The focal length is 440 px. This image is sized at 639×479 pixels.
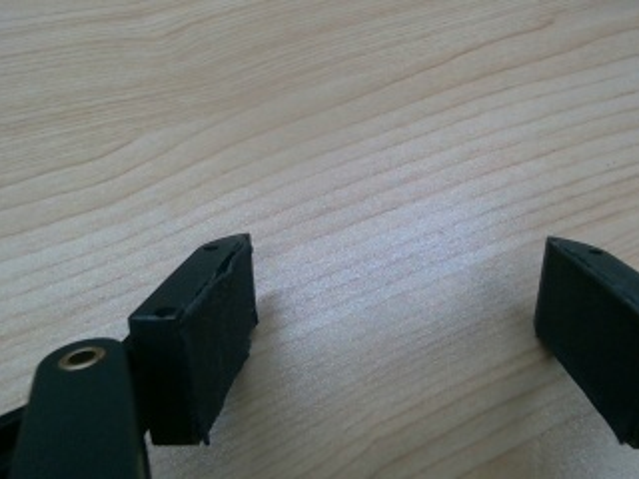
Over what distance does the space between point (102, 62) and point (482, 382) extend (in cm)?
16.1

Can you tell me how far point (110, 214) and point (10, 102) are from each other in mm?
63

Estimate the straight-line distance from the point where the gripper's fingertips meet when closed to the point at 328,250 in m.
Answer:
0.018

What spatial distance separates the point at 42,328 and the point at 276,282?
58 millimetres

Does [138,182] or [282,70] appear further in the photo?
[282,70]

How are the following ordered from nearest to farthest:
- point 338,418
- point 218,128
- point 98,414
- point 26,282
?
point 98,414 < point 338,418 < point 26,282 < point 218,128

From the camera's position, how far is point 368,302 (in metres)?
0.109

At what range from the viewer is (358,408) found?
0.096 m

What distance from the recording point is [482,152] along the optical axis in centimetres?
13.0

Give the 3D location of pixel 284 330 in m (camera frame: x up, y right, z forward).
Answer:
(-0.022, -0.008, 0.107)

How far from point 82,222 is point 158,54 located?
7.1 cm

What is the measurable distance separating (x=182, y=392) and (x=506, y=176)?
10.4 centimetres

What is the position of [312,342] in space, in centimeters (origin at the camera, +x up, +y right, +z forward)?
(-2.5, -0.1, 10.5)

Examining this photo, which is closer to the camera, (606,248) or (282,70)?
(606,248)

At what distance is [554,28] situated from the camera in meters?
0.157

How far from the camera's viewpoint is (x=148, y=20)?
0.558 feet

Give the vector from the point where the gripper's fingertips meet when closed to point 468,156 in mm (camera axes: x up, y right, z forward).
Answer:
(33, 26, 17)

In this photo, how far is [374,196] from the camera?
0.124 m

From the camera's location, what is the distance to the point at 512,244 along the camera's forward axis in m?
0.114

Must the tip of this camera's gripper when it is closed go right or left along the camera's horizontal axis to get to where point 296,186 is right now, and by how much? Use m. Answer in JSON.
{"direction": "left", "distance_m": 0.026}

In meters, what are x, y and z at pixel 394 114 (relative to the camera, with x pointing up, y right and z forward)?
(0.041, 0.025, 0.139)

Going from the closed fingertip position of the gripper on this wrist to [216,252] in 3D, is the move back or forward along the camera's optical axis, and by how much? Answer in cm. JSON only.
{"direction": "back", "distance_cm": 2.8}

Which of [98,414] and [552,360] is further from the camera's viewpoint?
[552,360]

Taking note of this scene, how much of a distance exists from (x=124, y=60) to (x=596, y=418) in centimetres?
18.0

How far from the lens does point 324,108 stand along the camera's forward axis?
14.2 centimetres

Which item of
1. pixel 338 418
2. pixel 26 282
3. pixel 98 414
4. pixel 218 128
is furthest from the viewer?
pixel 218 128

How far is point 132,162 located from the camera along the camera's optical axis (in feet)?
0.446
